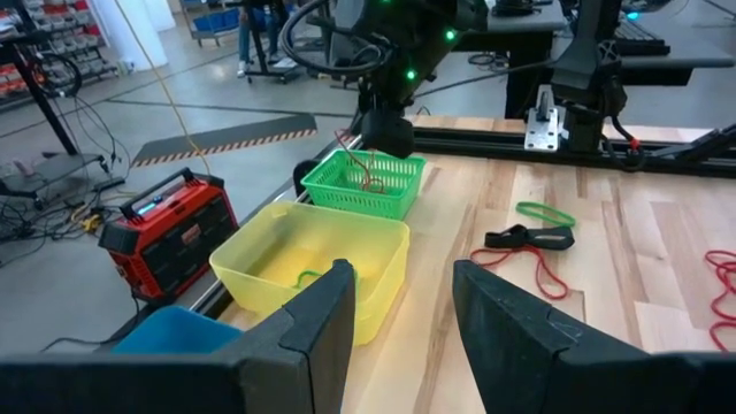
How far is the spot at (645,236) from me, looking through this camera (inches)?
17.3 inches
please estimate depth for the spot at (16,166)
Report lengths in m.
2.652 metres
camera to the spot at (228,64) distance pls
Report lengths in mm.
5073 millimetres
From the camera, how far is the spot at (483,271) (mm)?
96 millimetres
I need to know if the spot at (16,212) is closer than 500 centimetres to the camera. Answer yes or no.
Yes
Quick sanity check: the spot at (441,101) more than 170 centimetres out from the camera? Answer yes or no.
Yes
